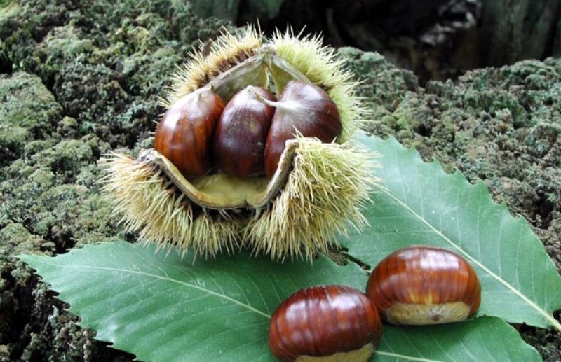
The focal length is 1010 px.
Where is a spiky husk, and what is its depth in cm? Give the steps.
Position in the image: (264, 230)
Opposite edges: (116, 213), (367, 198)
Size in the image = sqrt((367 - 116)^2 + (213 - 198)^2) = 251 px
True size ≈ 7.2 cm
Depth = focal length * true size / size in the image = 1010 * 7.2 / 251 = 29.0 cm
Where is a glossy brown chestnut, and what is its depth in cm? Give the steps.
Position in the image: (423, 286)
Opposite edges: (367, 283), (480, 289)
Size in the image = sqrt((480 - 367)^2 + (289 - 283)^2) = 113 px
True size ≈ 3.1 cm
Depth = focal length * true size / size in the image = 1010 * 3.1 / 113 = 27.7 cm
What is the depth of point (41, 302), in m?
0.310
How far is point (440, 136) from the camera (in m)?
0.384
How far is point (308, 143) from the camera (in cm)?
28.2
